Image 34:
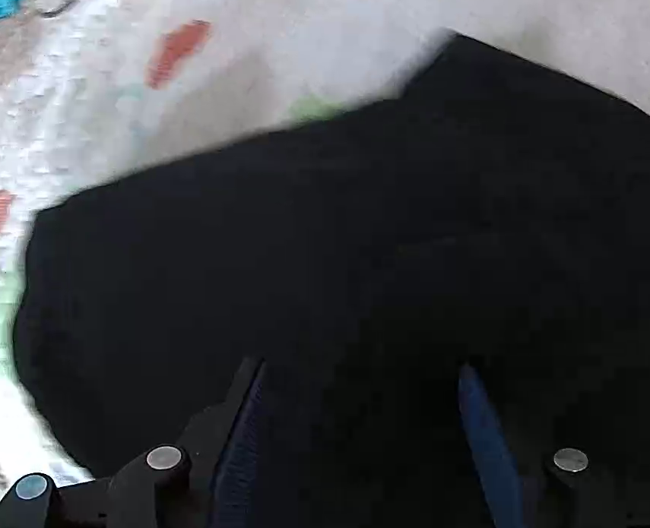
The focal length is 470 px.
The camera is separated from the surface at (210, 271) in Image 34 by 19cm.
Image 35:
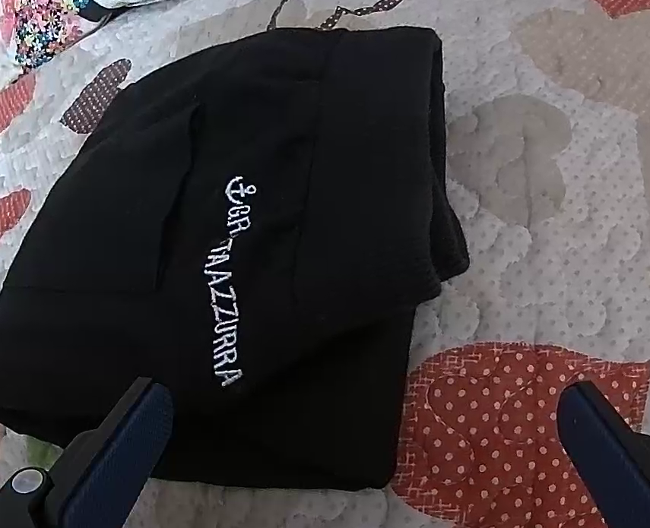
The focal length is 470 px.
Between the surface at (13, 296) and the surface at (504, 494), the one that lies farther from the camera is the surface at (13, 296).
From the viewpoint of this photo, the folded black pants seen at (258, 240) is 14cm away.
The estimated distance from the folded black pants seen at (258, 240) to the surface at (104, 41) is 38cm.
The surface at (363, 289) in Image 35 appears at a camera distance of 12cm.
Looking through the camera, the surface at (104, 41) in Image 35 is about 38cm away.
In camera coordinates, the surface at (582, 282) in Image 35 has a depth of 15cm.
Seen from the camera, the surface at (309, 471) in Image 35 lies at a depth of 13cm.
